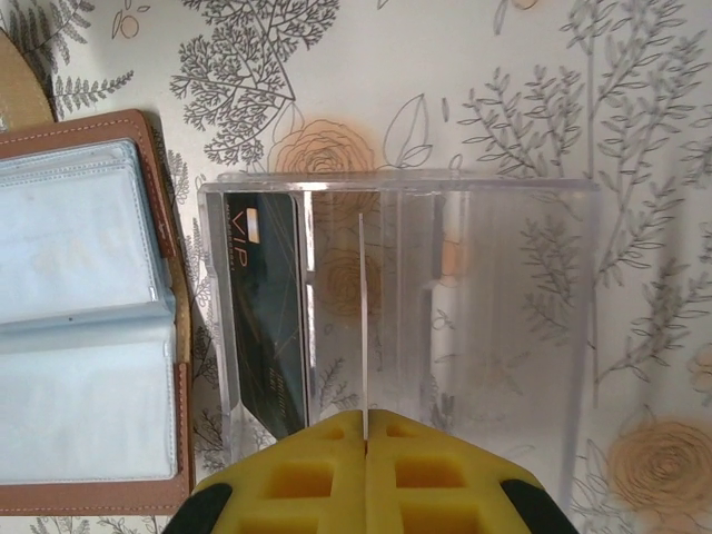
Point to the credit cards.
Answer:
(364, 323)

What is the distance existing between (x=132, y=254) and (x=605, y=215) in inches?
6.83

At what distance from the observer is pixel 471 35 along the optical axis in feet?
0.473

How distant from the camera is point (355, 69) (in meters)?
0.151

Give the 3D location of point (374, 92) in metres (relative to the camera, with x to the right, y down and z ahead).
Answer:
(0.005, -0.061, 0.152)

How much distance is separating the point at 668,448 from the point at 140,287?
21.2cm

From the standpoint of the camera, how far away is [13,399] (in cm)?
18.5

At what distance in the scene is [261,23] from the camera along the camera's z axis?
0.501 ft

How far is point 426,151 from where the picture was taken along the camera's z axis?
154 mm

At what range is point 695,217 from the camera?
146mm

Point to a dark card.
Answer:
(268, 302)

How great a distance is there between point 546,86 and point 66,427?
0.754ft

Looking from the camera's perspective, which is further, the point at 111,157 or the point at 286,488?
the point at 111,157

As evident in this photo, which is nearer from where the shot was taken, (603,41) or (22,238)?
(603,41)

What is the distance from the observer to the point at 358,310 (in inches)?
6.70

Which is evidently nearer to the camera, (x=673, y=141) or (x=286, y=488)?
(x=286, y=488)

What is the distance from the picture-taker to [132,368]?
0.175 meters

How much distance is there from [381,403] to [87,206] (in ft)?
0.457

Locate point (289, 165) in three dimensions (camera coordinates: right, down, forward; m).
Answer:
(-0.026, -0.038, 0.162)

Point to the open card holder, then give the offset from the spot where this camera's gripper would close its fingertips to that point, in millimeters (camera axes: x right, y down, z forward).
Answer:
(90, 335), offset (-110, -8, 81)

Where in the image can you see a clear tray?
[501, 223]
